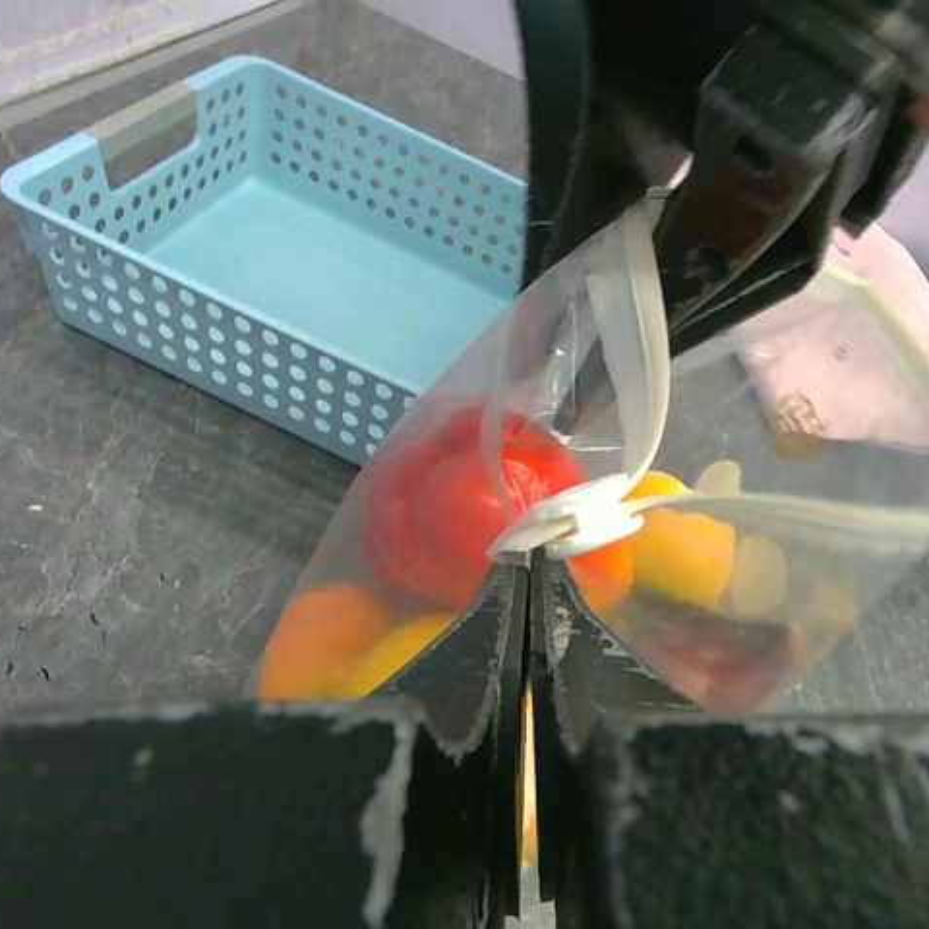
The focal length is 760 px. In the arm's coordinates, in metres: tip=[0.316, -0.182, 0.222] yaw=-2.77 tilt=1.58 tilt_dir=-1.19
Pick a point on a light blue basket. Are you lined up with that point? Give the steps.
Light blue basket: pixel (316, 256)
Spot straight below the gripper: (528, 560)
Error right in the image ≈ -0.102 m
Error up in the image ≈ 0.350 m
Image right, in the arm's axes = (cos(yaw), sin(yaw)) = (cos(-2.77), sin(-2.77)) = (-0.932, -0.363)
Image up, in the arm's axes = (-sin(yaw), cos(yaw)) = (0.363, -0.932)
Move = error right × image right + error up × image up = -0.102 × (-0.932, -0.363) + 0.350 × (0.363, -0.932) = (0.222, -0.289) m
Goal = tip + move = (0.316, -0.182) + (0.222, -0.289) = (0.538, -0.471) m
Distance to move = √(0.222² + (-0.289)²) = 0.364 m
Lined up (within 0.02 m)? 0.364 ≥ 0.02, so no
